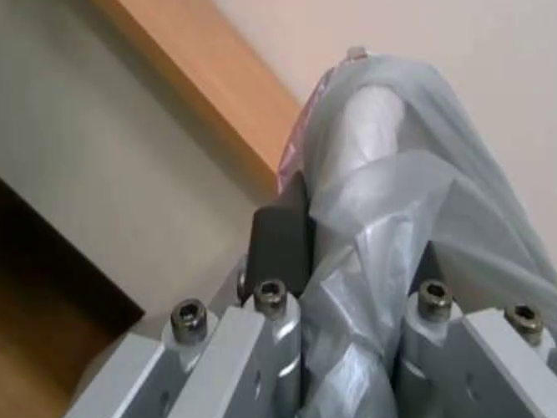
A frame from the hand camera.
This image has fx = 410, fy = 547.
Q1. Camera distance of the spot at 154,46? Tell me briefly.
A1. I'd estimate 29.7 centimetres.

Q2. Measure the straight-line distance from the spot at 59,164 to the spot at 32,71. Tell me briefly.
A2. About 5.8 centimetres apart.

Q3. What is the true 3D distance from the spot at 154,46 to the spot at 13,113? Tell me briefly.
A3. I get 13.2 centimetres.

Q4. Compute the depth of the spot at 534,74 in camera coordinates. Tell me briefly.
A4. It's about 63.2 centimetres away.

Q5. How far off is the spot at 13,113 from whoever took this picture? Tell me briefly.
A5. 33.5 centimetres, roughly.

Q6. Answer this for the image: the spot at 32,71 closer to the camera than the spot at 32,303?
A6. yes

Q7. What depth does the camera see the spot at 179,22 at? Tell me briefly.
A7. That's 38.8 centimetres.

